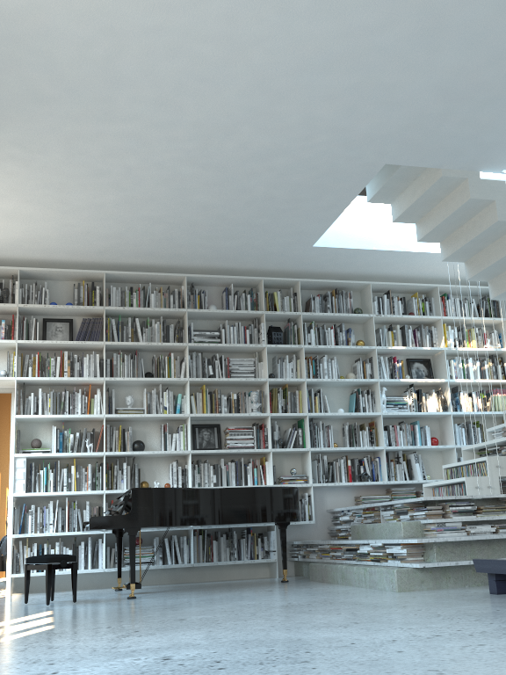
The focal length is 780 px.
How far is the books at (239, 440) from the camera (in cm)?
812.8
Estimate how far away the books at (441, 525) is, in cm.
616.1
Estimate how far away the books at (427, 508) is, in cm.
639.8
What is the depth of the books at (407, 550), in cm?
562.6
